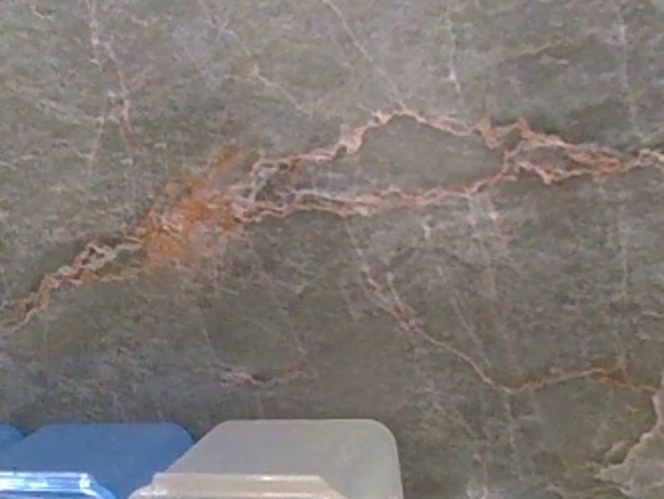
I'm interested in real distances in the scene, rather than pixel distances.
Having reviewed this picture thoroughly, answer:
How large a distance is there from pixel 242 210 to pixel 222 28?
0.072 feet

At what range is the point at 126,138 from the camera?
0.10 metres

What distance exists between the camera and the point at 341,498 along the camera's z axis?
3.15 inches

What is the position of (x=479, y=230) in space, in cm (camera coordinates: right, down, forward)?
(1.7, -0.2, 9.2)

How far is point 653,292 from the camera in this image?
87mm

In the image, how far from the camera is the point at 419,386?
3.84 inches

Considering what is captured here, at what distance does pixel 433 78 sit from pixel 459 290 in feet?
0.08

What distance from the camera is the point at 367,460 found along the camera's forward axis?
0.294 feet

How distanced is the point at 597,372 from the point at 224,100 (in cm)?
5.6

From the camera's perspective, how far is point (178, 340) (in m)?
0.11

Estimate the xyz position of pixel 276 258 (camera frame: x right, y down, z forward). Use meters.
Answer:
(-0.007, 0.001, 0.100)

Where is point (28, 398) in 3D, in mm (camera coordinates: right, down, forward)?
(-46, 23, 117)

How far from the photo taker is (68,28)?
0.337 ft

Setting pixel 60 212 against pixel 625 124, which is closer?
pixel 625 124

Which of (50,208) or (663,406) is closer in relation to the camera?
(663,406)

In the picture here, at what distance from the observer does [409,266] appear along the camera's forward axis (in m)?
0.10

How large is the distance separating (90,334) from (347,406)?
39 millimetres

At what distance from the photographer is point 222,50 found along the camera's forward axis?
0.10 metres

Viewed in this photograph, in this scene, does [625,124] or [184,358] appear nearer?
[625,124]

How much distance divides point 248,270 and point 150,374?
22 millimetres
